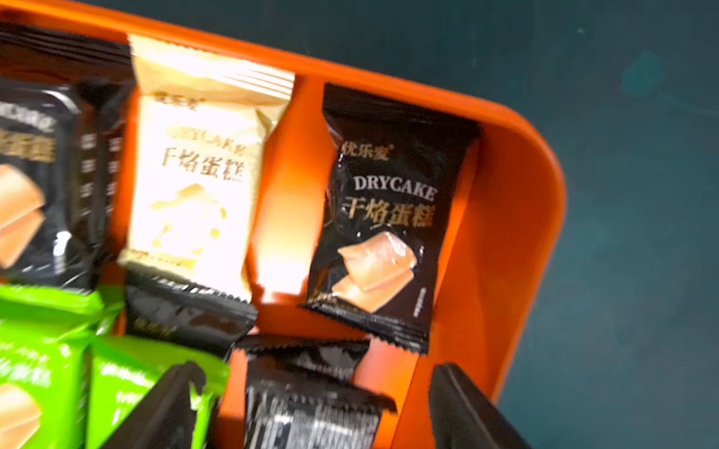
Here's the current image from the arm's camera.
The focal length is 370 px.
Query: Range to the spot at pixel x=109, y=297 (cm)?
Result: 13.2 centimeters
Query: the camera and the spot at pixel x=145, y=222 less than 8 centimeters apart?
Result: no
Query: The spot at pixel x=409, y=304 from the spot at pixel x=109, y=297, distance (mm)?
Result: 112 millimeters
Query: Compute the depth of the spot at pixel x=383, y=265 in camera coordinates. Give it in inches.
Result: 5.3 inches
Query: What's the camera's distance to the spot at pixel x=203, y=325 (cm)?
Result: 14.2 centimeters
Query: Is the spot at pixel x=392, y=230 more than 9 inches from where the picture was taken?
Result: no
